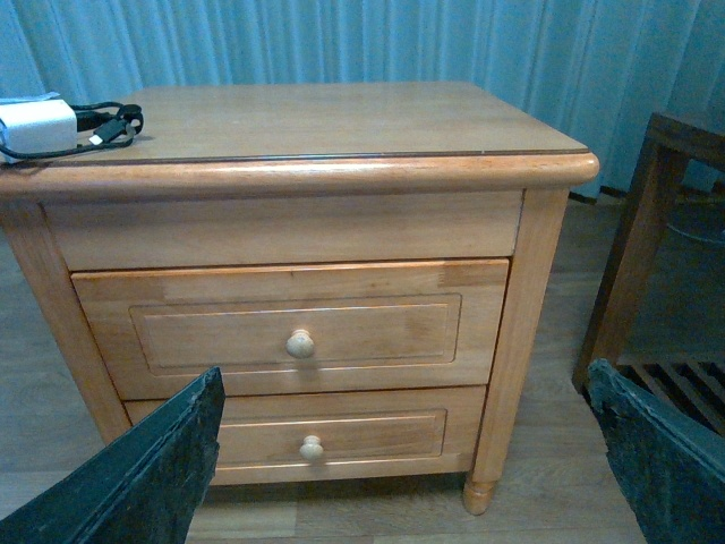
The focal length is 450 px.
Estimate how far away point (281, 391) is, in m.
0.452
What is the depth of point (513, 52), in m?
1.319
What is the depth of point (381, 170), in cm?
33.0
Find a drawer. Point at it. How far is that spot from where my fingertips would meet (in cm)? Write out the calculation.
Where the fingertips would meet: pixel (398, 378), depth ≈ 10.0 cm
Drawer: pixel (300, 329), depth ≈ 41.1 cm
Ahead = object depth − fingertip depth = 41.1 − 10.0 = 31.1 cm
Right of the fingertips ≈ -6.5 cm
Down from the fingertips ≈ 2.5 cm
Total distance = √(ahead² + right² + down²) = √(31.1² + (-6.5)² + 2.5²) = 31.9 cm
